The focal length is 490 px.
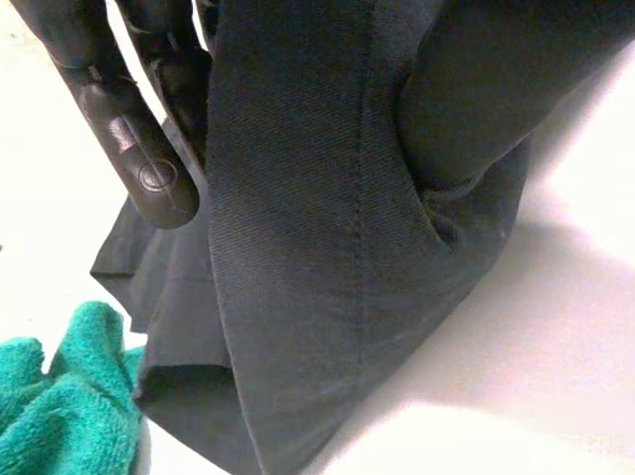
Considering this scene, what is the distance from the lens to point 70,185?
602 mm

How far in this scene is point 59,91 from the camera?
583 mm

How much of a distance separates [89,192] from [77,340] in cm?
33.6

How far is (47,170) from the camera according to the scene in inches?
23.07

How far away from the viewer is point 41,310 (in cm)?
59.9

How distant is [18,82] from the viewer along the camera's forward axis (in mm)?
558

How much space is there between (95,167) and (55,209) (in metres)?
0.072

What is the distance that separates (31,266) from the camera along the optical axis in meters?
0.588

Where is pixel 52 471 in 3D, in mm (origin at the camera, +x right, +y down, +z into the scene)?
(-126, 112, 231)

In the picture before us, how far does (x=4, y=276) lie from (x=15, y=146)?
0.158 m

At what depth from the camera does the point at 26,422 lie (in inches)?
9.28

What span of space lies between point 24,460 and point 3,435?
0.052ft

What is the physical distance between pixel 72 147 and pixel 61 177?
0.040 meters

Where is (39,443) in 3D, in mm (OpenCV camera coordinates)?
(-135, 100, 234)

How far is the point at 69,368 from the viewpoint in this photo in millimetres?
312

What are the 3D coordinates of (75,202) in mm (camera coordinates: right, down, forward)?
(-309, -45, 608)

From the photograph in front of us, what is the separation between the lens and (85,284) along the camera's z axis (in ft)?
1.947
